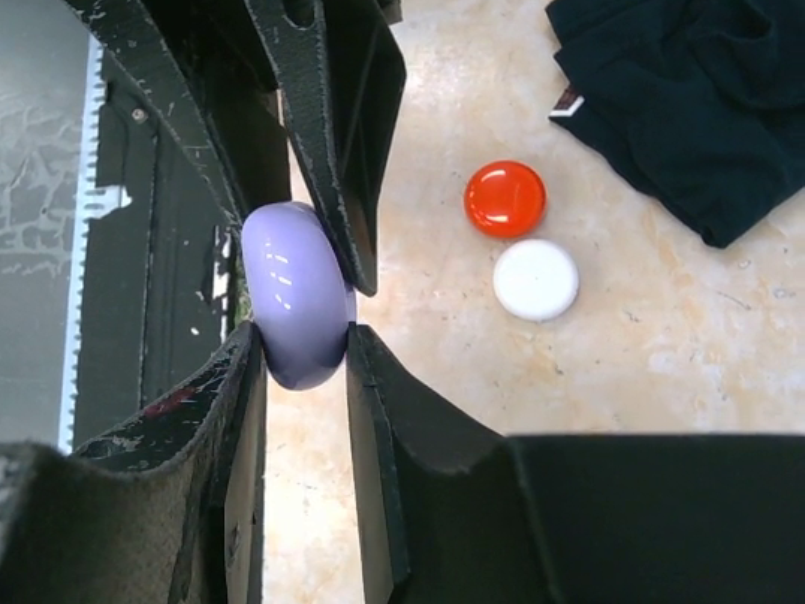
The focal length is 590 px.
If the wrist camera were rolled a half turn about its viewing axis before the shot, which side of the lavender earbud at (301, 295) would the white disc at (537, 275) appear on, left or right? Left
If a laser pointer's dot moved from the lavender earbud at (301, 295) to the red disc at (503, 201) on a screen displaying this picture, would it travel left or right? Right
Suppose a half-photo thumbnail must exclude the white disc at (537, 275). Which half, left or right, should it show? Left
